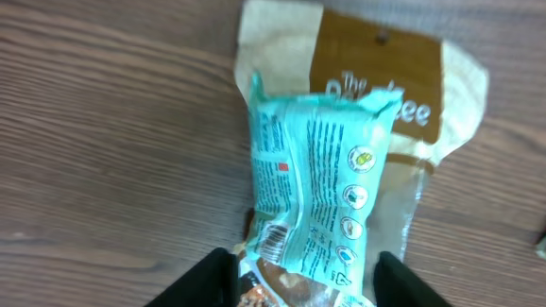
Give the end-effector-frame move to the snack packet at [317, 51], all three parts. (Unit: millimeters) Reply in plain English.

Estimate: 9 millimetres to the right, 48 millimetres up and 121 millimetres forward.

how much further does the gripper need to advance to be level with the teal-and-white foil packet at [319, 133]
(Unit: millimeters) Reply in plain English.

That'd be 54 millimetres.

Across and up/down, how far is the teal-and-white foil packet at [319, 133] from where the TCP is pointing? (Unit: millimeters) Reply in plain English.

8 millimetres to the right and 22 millimetres up in the tool frame.

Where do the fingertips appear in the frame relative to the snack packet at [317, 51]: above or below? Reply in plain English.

The fingertips appear below the snack packet at [317, 51] in the frame.

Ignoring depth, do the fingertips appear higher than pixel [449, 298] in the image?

Yes.

